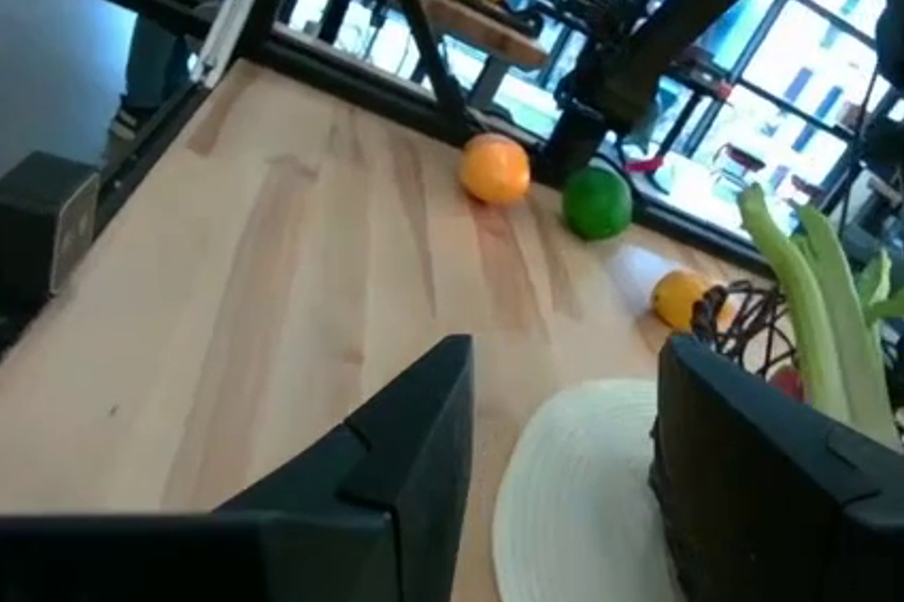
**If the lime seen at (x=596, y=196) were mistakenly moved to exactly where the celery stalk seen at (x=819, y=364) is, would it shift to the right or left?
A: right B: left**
A

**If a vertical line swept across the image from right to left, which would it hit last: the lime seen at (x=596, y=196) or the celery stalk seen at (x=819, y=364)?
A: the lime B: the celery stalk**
A

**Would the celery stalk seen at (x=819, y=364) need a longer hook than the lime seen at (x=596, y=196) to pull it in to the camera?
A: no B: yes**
A

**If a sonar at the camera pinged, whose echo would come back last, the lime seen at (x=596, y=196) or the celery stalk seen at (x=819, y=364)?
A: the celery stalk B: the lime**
B

